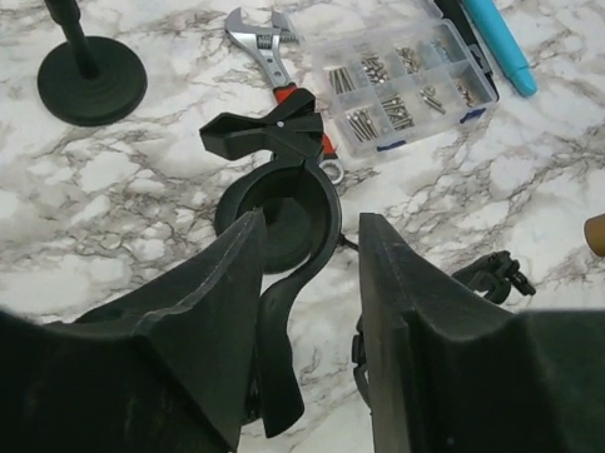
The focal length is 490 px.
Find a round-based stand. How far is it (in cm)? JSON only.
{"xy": [100, 100], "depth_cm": 51.7}
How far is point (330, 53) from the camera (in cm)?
62.1
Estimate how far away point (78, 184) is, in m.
0.49
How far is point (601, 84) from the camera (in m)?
0.70
